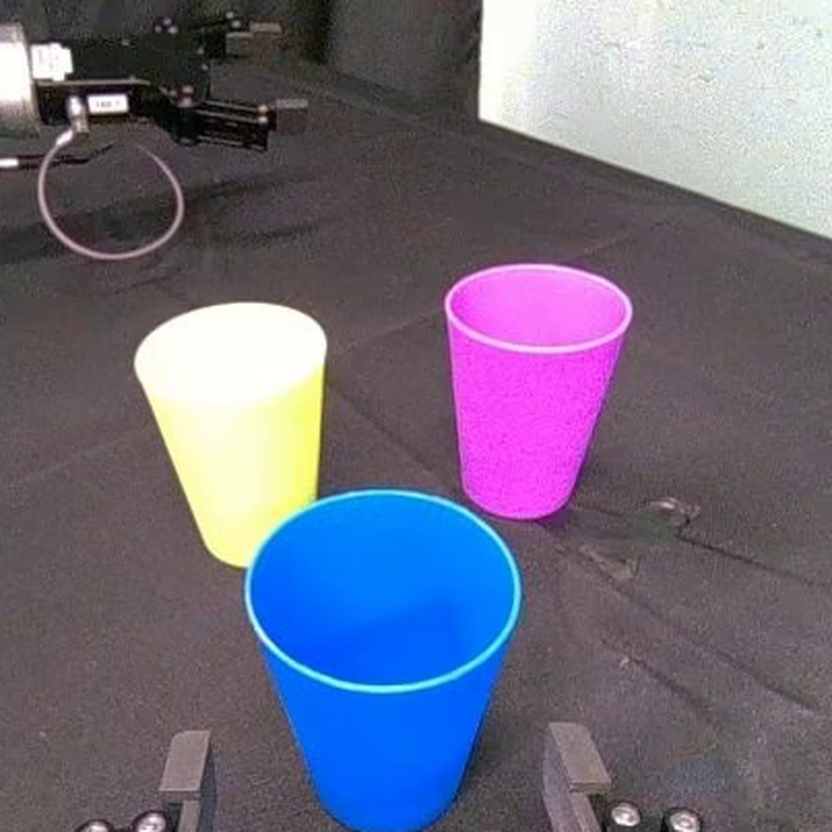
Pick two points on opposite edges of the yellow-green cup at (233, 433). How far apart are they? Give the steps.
Actual span: about 5.5 cm
Opposite edges: (171, 458), (322, 398)
Span in the image = sqrt((322 - 171)^2 + (458 - 398)^2) = 162 px
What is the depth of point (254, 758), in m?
0.25
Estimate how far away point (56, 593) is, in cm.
30.4
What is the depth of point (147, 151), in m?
0.64
